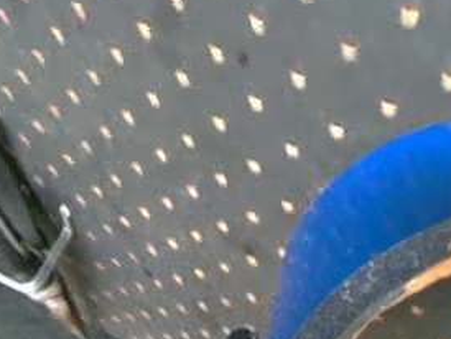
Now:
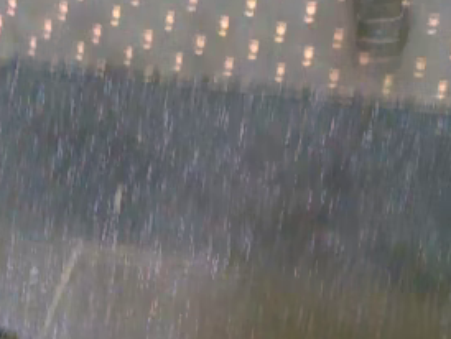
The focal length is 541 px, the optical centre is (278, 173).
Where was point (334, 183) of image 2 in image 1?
out of view
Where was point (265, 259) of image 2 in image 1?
out of view
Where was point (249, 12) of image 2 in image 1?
out of view
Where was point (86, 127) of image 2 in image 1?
out of view
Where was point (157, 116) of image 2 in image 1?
out of view
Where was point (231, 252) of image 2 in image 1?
out of view
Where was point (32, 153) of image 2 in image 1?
out of view
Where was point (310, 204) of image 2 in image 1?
out of view
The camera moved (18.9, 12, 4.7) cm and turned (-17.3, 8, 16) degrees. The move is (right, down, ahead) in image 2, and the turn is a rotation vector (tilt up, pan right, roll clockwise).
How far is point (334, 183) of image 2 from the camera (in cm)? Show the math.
Match in image 1: out of view, so can't triangulate
Depth by eye ~ 24.3 cm
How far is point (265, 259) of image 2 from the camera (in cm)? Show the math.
Match in image 1: out of view, so can't triangulate
Depth by eye ~ 23.0 cm
